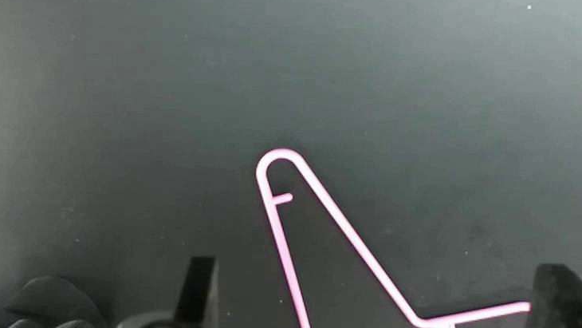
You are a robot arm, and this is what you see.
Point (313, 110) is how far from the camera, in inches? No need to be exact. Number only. 17
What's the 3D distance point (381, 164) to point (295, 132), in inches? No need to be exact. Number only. 3
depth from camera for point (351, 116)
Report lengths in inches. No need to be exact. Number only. 17
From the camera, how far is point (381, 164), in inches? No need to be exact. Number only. 18
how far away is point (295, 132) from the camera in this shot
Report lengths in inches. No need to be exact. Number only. 17
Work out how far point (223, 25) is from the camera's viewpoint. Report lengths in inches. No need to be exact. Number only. 17
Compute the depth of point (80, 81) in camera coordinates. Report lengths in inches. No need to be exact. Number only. 17
